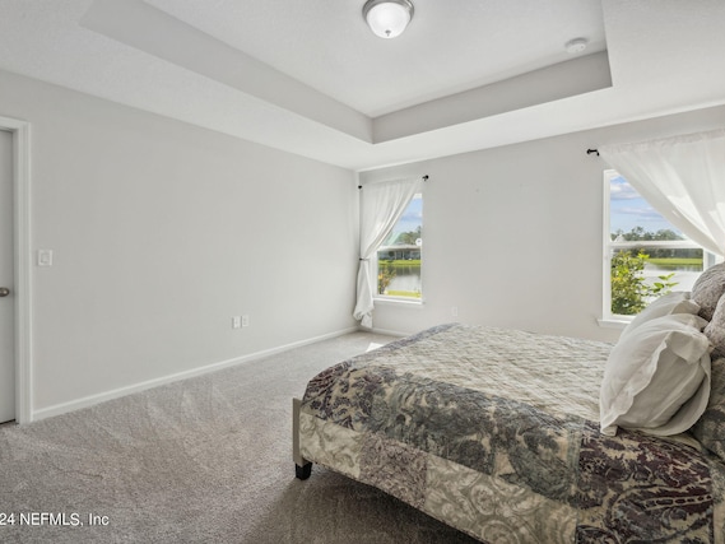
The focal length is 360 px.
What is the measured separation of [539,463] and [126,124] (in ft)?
12.2

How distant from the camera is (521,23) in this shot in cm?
239

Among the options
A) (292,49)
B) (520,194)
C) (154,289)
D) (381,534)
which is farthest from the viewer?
(520,194)

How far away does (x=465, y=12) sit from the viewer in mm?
2296

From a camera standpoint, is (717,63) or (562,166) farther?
(562,166)

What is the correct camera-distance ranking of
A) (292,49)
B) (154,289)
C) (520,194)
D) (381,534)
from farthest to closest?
1. (520,194)
2. (154,289)
3. (292,49)
4. (381,534)

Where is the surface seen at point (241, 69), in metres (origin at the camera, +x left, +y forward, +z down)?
(0.93, 2.84, -1.57)

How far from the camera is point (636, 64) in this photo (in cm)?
236

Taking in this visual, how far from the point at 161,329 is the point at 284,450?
1.87 m

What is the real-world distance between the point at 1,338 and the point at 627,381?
3.73 metres

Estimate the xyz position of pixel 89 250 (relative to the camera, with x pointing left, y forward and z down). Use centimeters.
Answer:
(215, 295, -17)

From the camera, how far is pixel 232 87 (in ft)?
9.15

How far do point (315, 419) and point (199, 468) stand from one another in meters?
0.81

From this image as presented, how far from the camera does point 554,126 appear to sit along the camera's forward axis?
3.50 m

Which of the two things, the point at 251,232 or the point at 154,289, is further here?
the point at 251,232

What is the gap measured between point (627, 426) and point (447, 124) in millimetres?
3062

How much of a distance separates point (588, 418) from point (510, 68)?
2835 mm

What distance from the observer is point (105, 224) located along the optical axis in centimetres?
303

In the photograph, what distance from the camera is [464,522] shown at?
134 cm

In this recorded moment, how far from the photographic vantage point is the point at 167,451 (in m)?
2.24

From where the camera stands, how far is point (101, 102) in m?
2.97

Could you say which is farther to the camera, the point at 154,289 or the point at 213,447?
the point at 154,289

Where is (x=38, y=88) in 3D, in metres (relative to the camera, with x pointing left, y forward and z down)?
(2.32, 2.69, -1.32)
